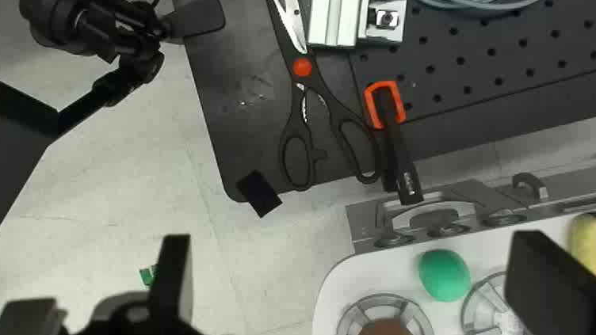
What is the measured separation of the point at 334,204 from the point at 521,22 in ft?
2.885

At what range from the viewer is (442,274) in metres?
0.809

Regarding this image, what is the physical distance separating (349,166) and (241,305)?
946 mm

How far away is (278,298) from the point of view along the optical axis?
56.40 inches

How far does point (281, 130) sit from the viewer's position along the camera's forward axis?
0.579 m

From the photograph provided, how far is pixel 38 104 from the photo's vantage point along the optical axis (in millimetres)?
298

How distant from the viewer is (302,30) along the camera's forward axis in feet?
1.826

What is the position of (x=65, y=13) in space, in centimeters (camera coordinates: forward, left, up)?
(33.0, 13.4, 8.8)

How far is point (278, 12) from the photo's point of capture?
21.86 inches

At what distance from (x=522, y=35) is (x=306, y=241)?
92.6cm

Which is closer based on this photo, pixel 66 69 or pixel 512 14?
pixel 512 14

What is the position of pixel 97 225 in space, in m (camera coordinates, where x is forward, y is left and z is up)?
(1.439, 0.512, -0.147)

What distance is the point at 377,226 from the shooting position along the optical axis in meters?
1.005

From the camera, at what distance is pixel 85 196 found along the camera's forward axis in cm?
143.2

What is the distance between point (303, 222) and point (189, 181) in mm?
298

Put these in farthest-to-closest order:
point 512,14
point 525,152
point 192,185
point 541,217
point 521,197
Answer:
1. point 192,185
2. point 525,152
3. point 521,197
4. point 541,217
5. point 512,14

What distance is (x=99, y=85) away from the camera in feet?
1.581

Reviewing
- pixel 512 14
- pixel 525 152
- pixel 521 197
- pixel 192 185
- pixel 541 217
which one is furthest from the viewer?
pixel 192 185

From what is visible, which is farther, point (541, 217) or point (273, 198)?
point (541, 217)

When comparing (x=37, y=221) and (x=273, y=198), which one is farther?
(x=37, y=221)

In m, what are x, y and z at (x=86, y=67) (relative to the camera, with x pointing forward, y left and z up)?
(1.320, 0.488, 0.231)

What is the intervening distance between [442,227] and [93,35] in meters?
0.662

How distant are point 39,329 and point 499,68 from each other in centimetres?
52.6
